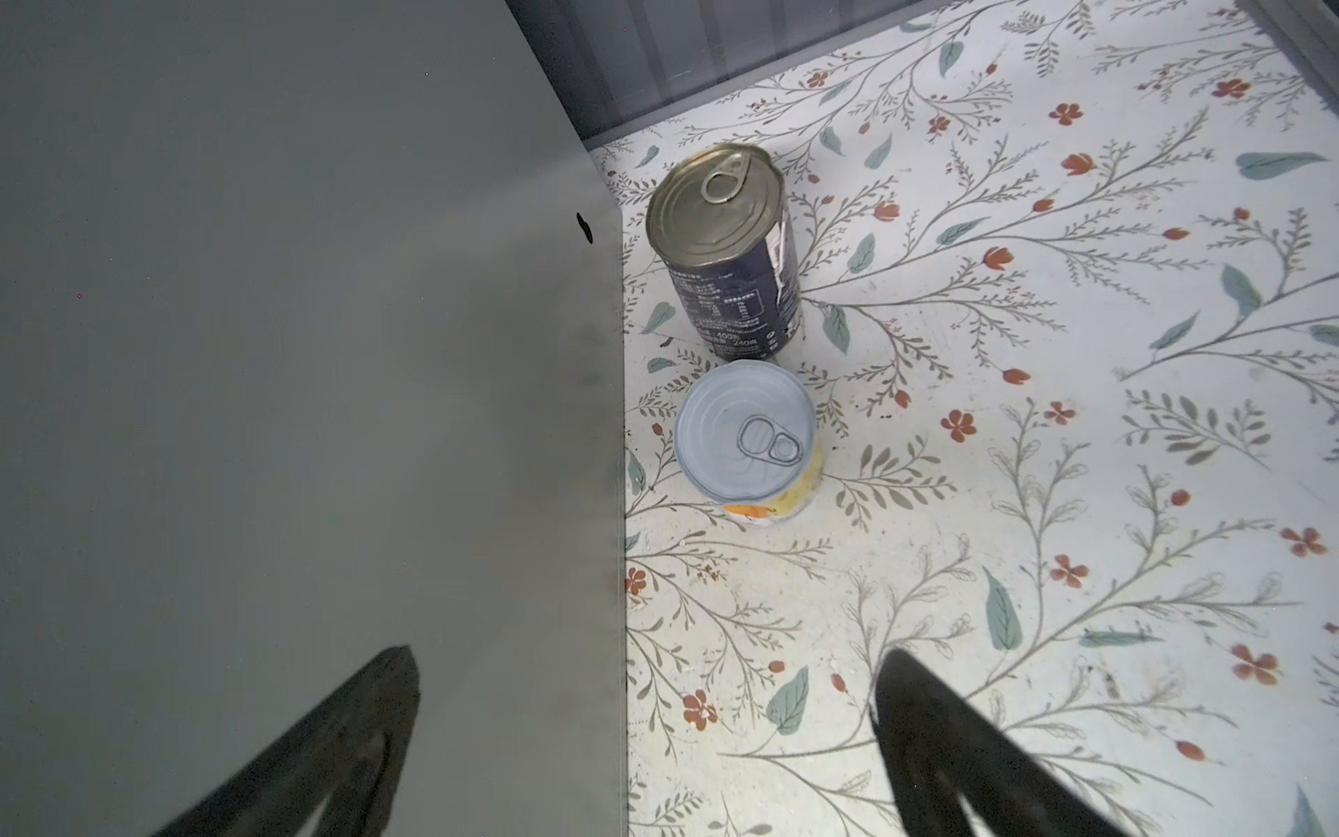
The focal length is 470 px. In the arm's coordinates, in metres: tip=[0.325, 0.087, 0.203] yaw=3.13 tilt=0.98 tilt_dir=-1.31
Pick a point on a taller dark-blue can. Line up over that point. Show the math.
Taller dark-blue can: pixel (718, 219)
Going straight down, the gripper lands at: (771, 661)
Offset right in the image ≈ 0.012 m (measured in the arm's xy plane; from this camera angle, the point appears left of the landing spot)
Offset up in the image ≈ 0.193 m
Image right, in the arm's axes = (cos(yaw), sin(yaw)) = (cos(3.13), sin(3.13)) = (-1.000, 0.012)
Image up, in the arm's axes = (-sin(yaw), cos(yaw)) = (-0.012, -1.000)
Move = offset right × image right + offset up × image up = 0.012 × (-1.000, 0.012) + 0.193 × (-0.012, -1.000) = (-0.014, -0.193) m
Goal = tip + move = (0.325, 0.087) + (-0.014, -0.193) = (0.311, -0.106) m
Distance to move = √((-0.014)² + (-0.193)²) = 0.194 m
Lined up before the move (within 0.02 m)? 0.194 ≥ 0.02, so no
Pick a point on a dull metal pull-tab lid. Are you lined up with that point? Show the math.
Dull metal pull-tab lid: pixel (732, 167)
Going straight down, the gripper lands at: (771, 661)
Offset right in the image ≈ 0.022 m (measured in the arm's xy plane; from this camera angle, the point appears left of the landing spot)
Offset up in the image ≈ 0.222 m
Image right, in the arm's axes = (cos(yaw), sin(yaw)) = (cos(3.13), sin(3.13)) = (-1.000, 0.012)
Image up, in the arm's axes = (-sin(yaw), cos(yaw)) = (-0.012, -1.000)
Move = offset right × image right + offset up × image up = 0.022 × (-1.000, 0.012) + 0.222 × (-0.012, -1.000) = (-0.025, -0.222) m
Goal = tip + move = (0.325, 0.087) + (-0.025, -0.222) = (0.300, -0.135) m
Distance to move = √((-0.025)² + (-0.222)²) = 0.223 m
Lined up (within 0.02 m)? 0.223 ≥ 0.02, so no
